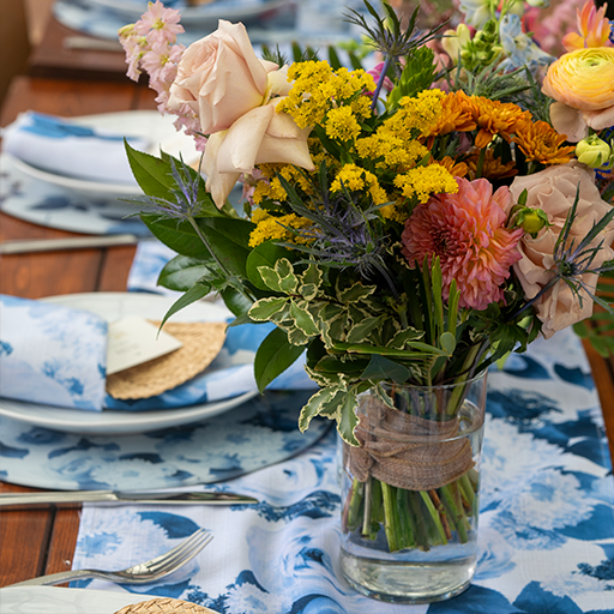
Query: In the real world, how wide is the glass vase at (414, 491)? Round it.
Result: About 12 centimeters.
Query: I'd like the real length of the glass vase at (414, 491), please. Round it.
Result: About 18 centimeters.
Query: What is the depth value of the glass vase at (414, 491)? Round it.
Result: About 99 centimeters.
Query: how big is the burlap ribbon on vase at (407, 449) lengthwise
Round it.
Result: About 11 centimeters.
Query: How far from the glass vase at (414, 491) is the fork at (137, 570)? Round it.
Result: About 26 centimeters.
